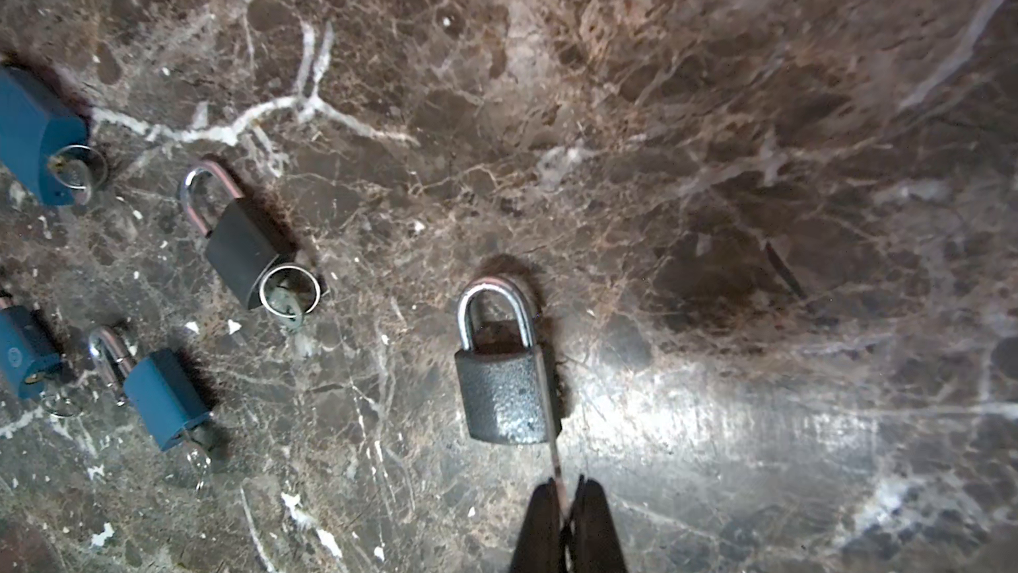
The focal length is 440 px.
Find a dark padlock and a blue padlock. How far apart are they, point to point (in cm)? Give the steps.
Dark padlock: pixel (247, 247), depth: about 16.7 cm
Blue padlock: pixel (36, 134), depth: about 19.2 cm
Offset across the image: about 11.9 cm
Depth offset = 19.2 - 16.7 = 2.5 cm
Straight-line distance = sqrt(offset across the image^2 + depth offset^2) = sqrt(11.9^2 + 2.5^2) = 12.2 cm
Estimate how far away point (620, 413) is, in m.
0.140
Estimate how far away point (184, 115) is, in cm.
18.3
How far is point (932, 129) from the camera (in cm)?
10.2
